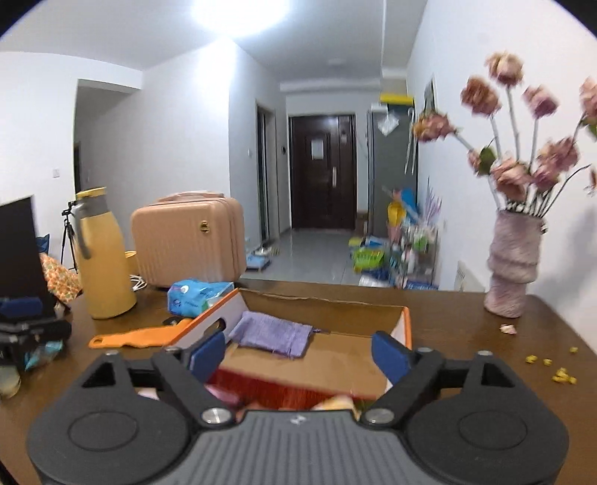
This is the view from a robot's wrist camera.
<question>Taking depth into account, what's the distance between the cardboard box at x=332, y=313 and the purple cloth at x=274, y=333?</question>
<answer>roughly 0.11 metres</answer>
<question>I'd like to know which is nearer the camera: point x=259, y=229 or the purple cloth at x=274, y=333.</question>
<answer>the purple cloth at x=274, y=333</answer>
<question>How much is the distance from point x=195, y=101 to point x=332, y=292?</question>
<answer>roughly 2.95 metres</answer>
